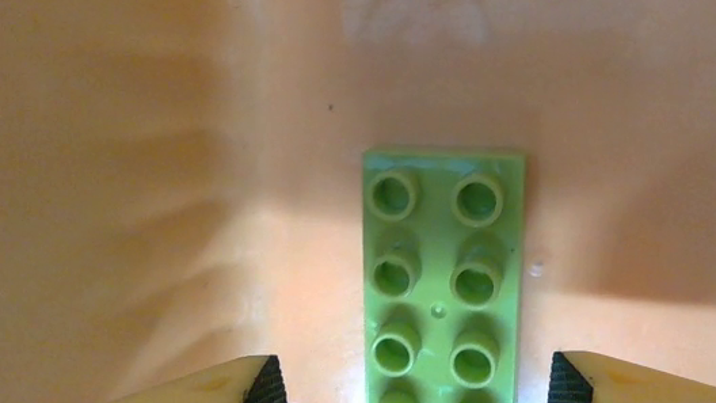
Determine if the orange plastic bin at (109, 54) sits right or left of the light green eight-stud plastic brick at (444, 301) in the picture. left
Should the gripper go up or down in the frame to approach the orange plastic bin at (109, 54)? up
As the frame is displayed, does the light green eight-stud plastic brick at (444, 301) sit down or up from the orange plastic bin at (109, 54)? down
